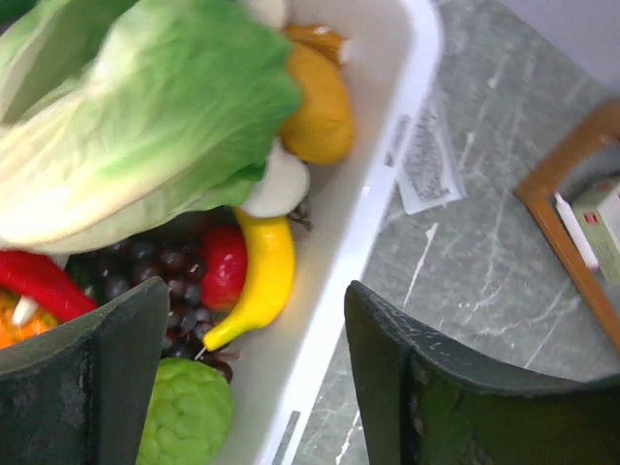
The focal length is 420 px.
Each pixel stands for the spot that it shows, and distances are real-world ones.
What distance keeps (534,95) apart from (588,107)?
8.8cm

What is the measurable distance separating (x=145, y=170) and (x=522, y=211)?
1.555 ft

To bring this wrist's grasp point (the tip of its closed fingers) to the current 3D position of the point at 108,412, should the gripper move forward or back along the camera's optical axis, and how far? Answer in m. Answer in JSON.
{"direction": "back", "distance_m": 0.056}

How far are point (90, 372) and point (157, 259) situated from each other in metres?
0.205

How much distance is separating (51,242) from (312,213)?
0.620 feet

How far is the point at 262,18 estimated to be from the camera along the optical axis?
292 mm

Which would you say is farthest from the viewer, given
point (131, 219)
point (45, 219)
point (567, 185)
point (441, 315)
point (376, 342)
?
point (567, 185)

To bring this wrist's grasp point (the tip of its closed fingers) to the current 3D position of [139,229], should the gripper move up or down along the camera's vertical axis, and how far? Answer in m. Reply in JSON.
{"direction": "up", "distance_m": 0.020}

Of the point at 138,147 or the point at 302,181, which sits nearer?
the point at 138,147

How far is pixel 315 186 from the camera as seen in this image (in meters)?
0.331

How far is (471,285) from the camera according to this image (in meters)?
0.497

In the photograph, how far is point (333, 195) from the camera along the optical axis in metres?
0.304

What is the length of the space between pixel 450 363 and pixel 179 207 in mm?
181

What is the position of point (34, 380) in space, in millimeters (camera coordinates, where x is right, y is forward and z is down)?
(-44, 63, 24)

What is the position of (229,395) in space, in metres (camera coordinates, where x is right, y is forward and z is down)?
(-0.054, 0.274, 0.109)

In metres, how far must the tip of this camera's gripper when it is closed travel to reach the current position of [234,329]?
0.160

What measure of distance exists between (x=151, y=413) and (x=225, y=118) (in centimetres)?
17.6

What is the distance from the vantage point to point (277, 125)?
0.825 feet

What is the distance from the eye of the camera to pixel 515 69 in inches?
20.41

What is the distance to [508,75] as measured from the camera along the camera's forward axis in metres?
0.515

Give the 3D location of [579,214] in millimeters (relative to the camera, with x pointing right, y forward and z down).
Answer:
(309, 507, -21)

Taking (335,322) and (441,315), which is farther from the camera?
(441,315)

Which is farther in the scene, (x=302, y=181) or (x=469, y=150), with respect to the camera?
(x=469, y=150)

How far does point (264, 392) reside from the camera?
0.923 feet

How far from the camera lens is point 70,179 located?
0.540ft

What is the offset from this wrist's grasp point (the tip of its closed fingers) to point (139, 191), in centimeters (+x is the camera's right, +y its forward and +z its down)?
(-5.7, 3.3, -3.7)

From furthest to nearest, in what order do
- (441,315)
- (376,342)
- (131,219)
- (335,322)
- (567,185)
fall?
(567,185)
(441,315)
(335,322)
(131,219)
(376,342)
